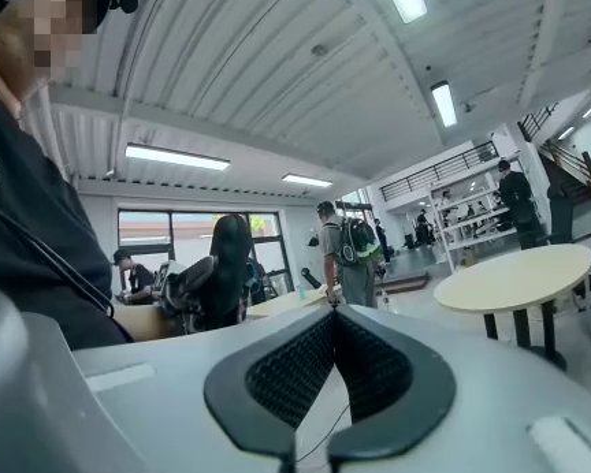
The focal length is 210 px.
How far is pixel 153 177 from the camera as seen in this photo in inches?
121.11

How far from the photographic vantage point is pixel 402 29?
3.707 feet

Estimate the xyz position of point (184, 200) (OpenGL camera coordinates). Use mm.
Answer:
(-2141, 634, -3781)

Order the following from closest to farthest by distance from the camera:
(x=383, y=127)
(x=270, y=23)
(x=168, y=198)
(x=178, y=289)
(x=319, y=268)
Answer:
(x=178, y=289) → (x=270, y=23) → (x=383, y=127) → (x=168, y=198) → (x=319, y=268)

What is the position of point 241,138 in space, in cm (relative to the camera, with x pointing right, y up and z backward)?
(-71.9, 121.1, -244.1)

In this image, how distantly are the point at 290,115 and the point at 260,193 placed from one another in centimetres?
270.4

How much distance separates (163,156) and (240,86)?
1.112 metres

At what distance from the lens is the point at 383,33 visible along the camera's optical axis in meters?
1.078

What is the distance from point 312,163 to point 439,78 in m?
2.375

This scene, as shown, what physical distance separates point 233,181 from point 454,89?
4.119 metres

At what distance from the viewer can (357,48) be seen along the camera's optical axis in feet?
4.545

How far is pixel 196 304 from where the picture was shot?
31.7 centimetres

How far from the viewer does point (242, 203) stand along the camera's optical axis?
15.153 feet

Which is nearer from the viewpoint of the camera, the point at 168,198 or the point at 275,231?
the point at 168,198

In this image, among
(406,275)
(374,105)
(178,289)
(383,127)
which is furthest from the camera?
(406,275)

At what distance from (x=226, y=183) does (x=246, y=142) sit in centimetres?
163.9

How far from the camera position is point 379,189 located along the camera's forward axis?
6.354 meters

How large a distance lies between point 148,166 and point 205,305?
132.18 inches

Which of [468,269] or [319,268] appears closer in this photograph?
[468,269]

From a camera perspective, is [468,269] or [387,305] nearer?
[468,269]

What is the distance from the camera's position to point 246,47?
1.303 m

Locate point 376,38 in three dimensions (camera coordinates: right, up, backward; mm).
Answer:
(674, 1796, -1267)

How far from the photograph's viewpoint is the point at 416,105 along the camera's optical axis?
7.634 ft
